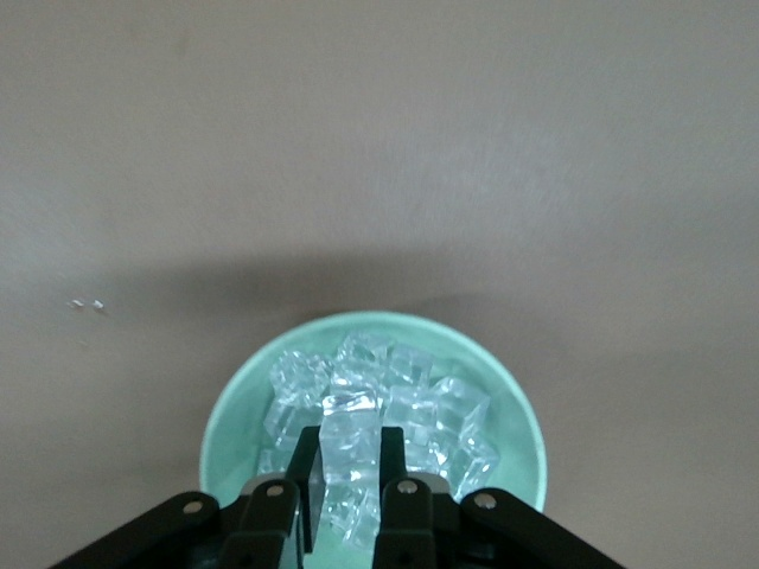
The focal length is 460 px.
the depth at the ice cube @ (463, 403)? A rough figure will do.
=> Approx. 8 in.
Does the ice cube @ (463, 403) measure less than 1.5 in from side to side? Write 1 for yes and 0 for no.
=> 1
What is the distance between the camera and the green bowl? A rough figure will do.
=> Approx. 8 in.
